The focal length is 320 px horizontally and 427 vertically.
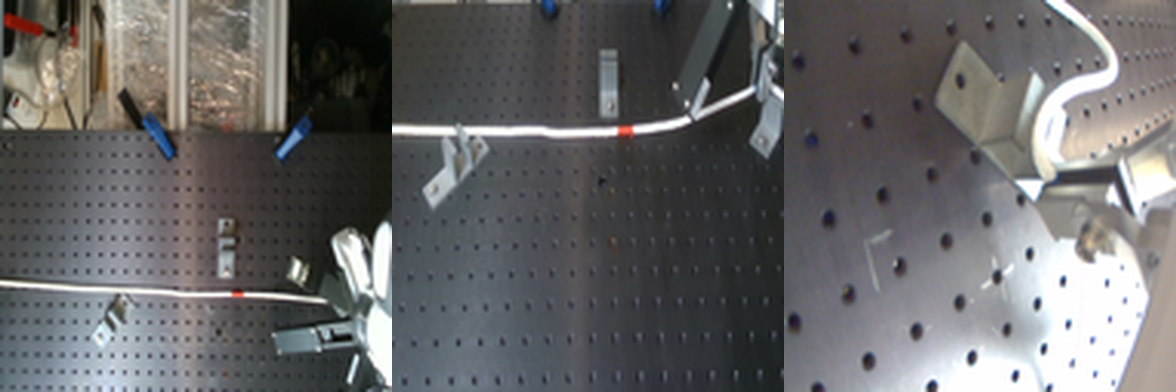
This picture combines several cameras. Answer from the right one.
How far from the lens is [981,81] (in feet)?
0.511

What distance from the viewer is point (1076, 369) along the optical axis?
212mm

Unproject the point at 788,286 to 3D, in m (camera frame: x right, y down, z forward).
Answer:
(-0.075, 0.026, 0.108)

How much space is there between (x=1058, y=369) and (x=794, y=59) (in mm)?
201

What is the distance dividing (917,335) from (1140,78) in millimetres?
252

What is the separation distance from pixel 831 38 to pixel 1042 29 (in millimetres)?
125

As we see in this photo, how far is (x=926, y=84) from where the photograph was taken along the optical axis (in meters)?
0.142

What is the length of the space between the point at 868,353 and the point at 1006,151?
0.314ft

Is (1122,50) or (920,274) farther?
(1122,50)

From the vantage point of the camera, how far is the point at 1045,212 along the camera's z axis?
14.7cm

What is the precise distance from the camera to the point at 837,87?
11.8 centimetres

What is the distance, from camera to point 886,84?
0.131 metres

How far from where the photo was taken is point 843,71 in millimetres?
120

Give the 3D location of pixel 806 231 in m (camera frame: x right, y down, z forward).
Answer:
(-0.068, 0.010, 0.112)

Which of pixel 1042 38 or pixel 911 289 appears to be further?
pixel 1042 38

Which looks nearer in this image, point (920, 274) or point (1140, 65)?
point (920, 274)

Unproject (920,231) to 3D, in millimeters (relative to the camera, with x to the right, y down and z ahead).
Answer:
(-28, 11, 142)

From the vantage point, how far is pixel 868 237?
0.418 feet

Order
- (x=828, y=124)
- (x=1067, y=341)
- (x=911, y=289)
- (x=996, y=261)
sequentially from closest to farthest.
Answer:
(x=828, y=124), (x=911, y=289), (x=996, y=261), (x=1067, y=341)

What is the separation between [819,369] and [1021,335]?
110 mm

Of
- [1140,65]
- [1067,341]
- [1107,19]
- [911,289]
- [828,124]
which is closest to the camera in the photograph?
[828,124]

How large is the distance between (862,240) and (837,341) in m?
0.034

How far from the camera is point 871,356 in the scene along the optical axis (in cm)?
13.2
